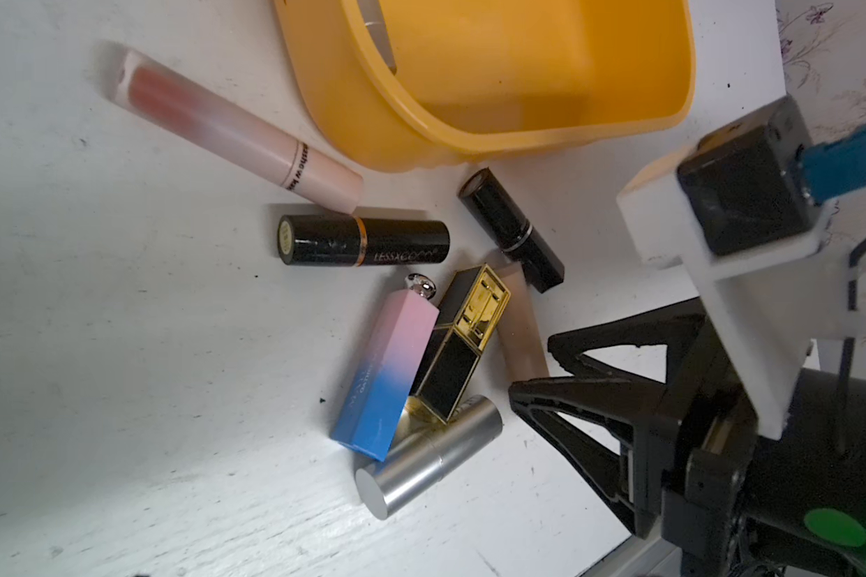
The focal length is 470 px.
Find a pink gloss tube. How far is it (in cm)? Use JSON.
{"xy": [156, 93], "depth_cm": 15.8}
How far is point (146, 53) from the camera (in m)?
0.17
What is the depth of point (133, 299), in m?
0.16
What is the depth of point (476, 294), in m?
0.23
